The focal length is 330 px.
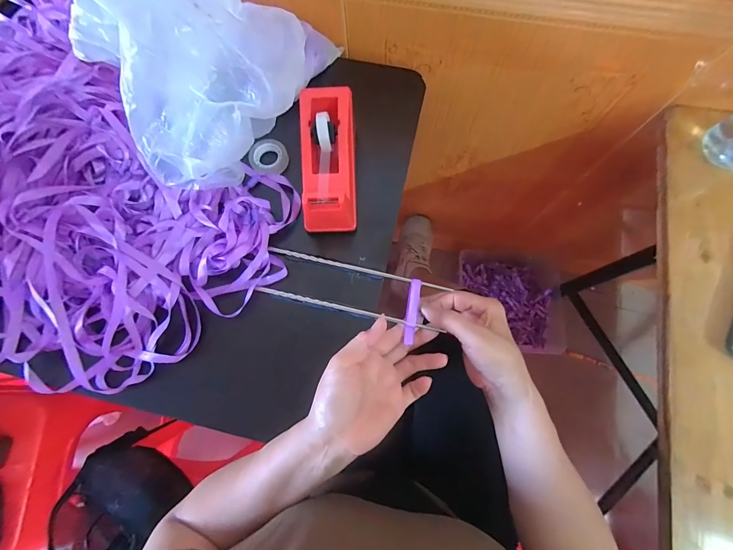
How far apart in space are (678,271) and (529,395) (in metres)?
0.255

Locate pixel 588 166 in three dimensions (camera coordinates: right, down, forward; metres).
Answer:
(0.410, -0.200, 0.608)

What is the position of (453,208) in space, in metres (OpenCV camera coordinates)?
(0.247, -0.188, 0.937)

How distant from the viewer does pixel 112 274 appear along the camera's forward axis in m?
0.351

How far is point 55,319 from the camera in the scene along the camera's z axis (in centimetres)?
36.2

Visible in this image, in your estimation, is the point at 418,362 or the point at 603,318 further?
the point at 603,318

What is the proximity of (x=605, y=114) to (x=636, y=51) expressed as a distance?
4.05 inches

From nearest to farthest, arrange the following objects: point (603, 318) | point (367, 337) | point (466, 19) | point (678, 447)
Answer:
point (367, 337), point (678, 447), point (466, 19), point (603, 318)

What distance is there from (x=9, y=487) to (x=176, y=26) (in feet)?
2.761

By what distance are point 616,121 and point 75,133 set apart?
27.84 inches

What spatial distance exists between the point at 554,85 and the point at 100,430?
58.62 inches

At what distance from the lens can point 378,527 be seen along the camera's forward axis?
29.5 cm

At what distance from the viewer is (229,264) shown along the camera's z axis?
0.367 metres

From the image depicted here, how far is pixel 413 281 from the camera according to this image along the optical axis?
37.1 centimetres

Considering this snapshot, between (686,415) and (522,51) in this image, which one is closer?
(686,415)

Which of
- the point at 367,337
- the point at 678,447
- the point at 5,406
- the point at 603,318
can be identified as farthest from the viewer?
the point at 603,318

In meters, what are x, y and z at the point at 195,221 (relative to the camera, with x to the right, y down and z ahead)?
(-0.192, -0.060, 0.371)

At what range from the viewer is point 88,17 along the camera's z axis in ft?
0.922

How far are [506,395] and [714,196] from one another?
1.295ft

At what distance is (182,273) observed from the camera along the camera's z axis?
366mm

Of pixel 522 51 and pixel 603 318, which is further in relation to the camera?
pixel 603 318

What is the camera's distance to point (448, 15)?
1.352 feet

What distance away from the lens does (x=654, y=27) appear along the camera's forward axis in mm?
376
